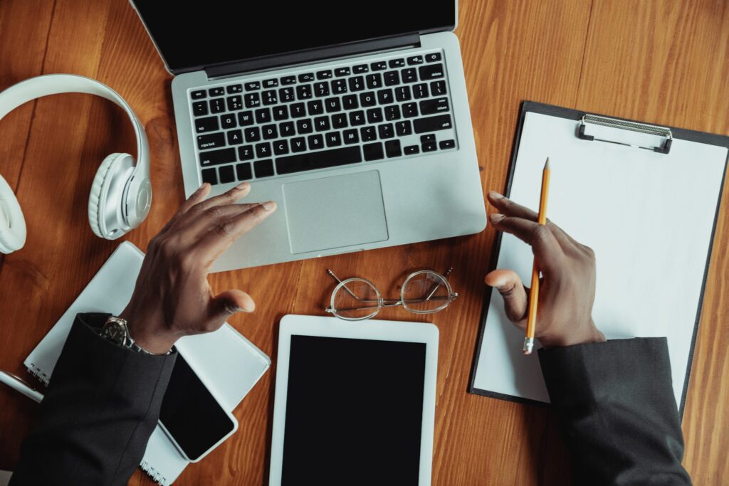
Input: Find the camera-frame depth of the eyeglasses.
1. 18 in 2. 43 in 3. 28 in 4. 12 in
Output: 3
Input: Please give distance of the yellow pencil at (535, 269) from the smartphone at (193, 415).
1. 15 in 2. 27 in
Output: 1
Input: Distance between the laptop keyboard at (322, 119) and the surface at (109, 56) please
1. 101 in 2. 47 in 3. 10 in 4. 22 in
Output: 3
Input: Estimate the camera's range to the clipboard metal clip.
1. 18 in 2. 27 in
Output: 2
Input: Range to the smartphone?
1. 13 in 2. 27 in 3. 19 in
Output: 2
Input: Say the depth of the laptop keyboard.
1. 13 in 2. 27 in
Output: 2
